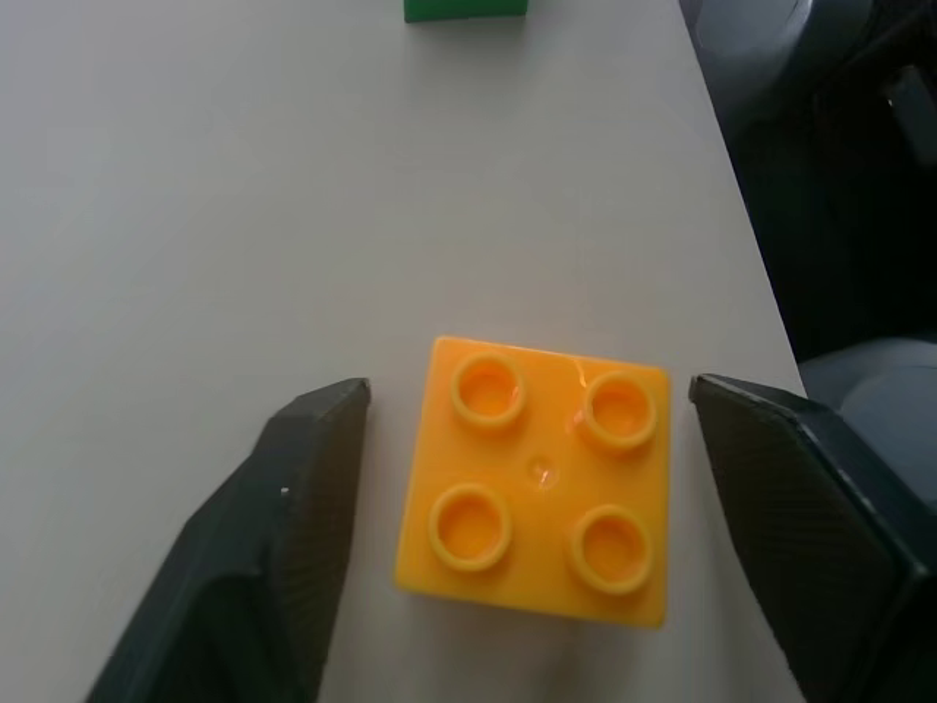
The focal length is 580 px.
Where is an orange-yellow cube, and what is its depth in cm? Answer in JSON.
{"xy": [538, 494], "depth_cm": 7.8}
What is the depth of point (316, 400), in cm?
9.2
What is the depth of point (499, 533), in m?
0.07
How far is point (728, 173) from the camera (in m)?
0.13
